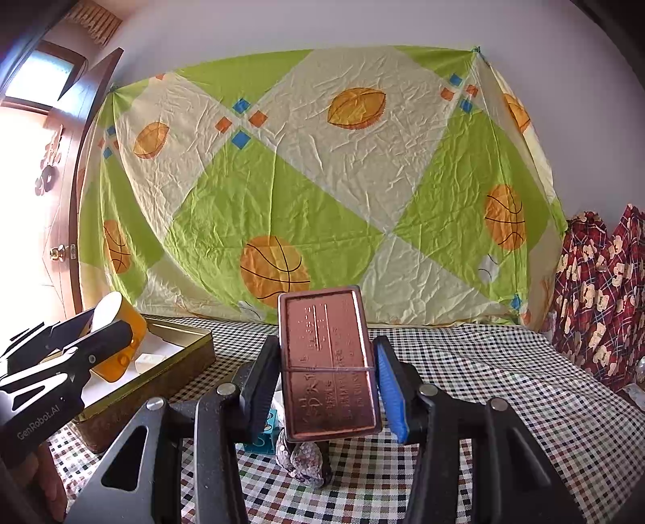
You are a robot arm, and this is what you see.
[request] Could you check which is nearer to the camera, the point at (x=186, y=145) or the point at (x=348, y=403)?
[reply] The point at (x=348, y=403)
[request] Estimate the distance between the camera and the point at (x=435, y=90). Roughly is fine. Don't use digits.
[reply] Forty-four centimetres
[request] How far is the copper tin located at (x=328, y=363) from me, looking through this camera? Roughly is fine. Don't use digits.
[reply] Eleven centimetres
